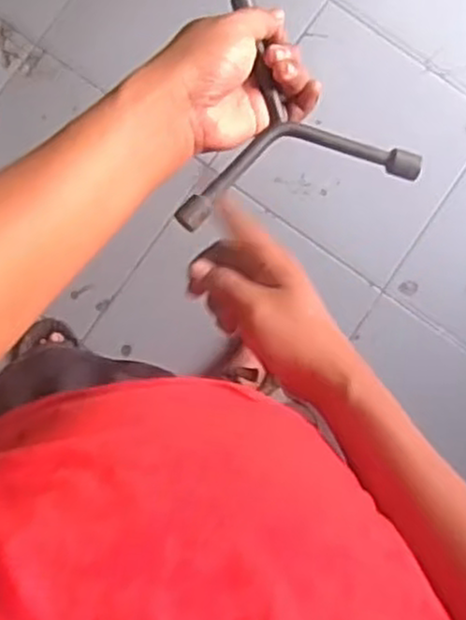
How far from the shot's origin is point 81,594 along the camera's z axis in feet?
0.913

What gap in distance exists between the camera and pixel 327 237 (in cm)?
140.9

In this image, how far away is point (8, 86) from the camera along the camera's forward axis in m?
1.419

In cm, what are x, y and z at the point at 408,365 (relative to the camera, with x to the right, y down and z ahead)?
(32.1, 9.6, 139.0)

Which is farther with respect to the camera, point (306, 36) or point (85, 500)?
point (306, 36)

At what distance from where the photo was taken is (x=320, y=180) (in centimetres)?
139.2

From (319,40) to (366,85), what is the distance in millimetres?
125

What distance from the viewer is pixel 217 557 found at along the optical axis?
29.5 centimetres

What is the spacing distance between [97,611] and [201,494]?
0.064 metres

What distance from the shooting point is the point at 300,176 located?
4.577 feet

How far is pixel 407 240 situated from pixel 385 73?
0.322 metres

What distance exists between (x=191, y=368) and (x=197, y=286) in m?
0.945

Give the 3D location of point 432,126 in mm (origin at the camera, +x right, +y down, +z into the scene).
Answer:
(377, -347, 1373)

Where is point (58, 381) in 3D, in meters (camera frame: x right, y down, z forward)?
(-0.148, 0.057, 0.656)

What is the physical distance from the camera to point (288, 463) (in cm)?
37.5

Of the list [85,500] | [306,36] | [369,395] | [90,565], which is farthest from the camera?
[306,36]

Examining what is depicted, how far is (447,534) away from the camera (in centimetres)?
42.1

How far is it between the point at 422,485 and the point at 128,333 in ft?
3.386

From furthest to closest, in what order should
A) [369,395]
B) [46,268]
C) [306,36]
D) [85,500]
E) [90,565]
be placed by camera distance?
[306,36] > [369,395] > [46,268] > [85,500] > [90,565]

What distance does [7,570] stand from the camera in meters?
0.283

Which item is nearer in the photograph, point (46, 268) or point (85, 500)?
point (85, 500)

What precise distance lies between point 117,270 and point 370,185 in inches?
19.65

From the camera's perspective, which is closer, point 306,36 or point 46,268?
point 46,268
